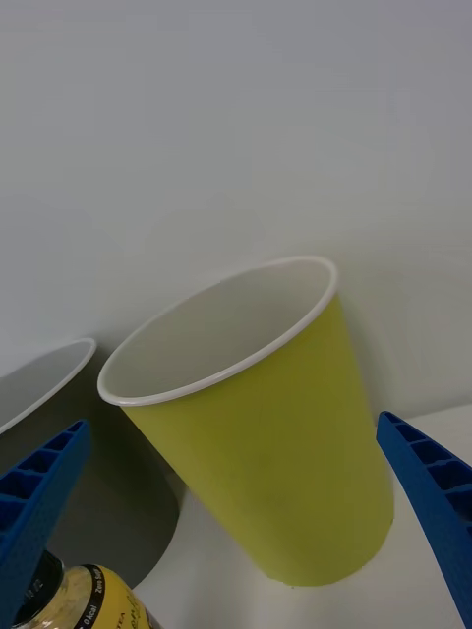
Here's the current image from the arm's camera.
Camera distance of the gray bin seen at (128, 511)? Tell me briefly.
38.0 centimeters, roughly.
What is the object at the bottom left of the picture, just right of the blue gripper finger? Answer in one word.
Bottle
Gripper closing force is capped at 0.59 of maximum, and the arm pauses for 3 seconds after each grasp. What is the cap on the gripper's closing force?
0.59 of maximum
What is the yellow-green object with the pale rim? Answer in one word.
Bin
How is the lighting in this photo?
Soft and slightly dim
